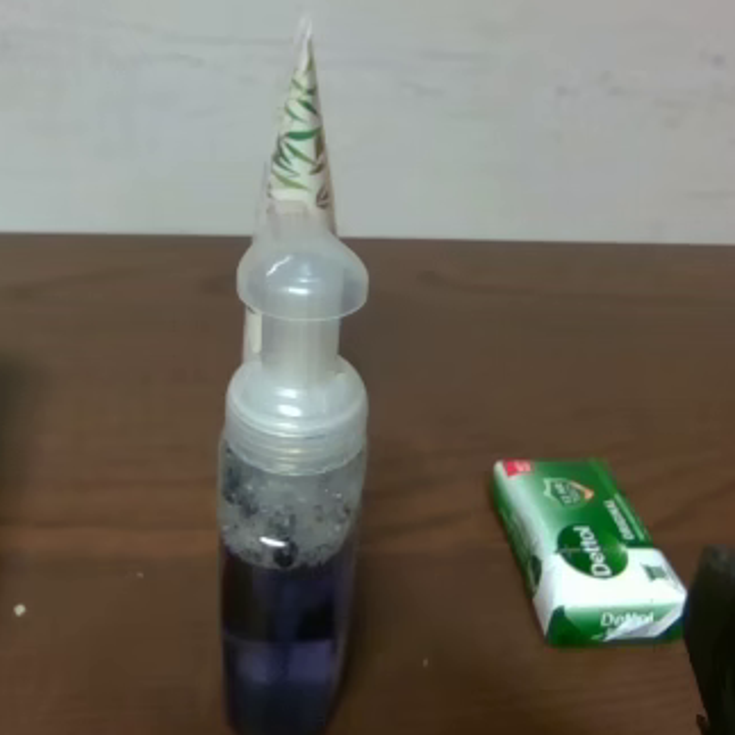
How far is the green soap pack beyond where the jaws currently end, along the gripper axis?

Around 144 millimeters to go.

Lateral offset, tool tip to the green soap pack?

Something like 109 millimeters to the right.

